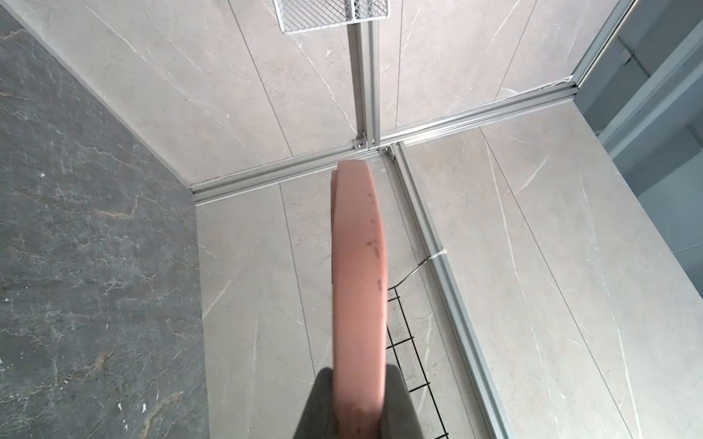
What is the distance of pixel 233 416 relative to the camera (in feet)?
2.28

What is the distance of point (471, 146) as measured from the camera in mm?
849

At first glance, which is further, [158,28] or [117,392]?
[158,28]

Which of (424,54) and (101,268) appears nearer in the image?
(101,268)

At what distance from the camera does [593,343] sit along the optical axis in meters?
0.68

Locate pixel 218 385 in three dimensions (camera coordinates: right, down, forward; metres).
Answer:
(-0.250, 0.290, 0.715)

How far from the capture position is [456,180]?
82.2 cm

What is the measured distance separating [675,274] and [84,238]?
3.270 ft

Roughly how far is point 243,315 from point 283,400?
173mm

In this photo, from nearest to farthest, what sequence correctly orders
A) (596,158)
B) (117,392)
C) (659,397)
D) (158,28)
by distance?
(117,392)
(158,28)
(659,397)
(596,158)

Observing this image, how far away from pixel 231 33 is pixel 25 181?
0.31 m

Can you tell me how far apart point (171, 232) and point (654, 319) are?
0.91m

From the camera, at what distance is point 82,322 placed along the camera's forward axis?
1.340 feet

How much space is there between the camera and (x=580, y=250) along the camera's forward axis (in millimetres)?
740

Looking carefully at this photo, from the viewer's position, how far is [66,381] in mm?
373

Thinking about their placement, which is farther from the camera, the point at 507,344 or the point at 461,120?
the point at 461,120

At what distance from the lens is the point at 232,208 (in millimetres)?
844

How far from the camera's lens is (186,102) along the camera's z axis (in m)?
0.61

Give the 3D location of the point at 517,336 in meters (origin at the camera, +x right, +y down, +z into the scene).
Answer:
(0.317, 0.204, 0.696)

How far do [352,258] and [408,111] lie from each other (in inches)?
30.53

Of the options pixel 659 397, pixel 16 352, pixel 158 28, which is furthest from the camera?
pixel 659 397

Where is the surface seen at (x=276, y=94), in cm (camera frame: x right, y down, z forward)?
(-13.6, -21.7, 65.0)

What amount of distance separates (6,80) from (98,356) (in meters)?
0.29
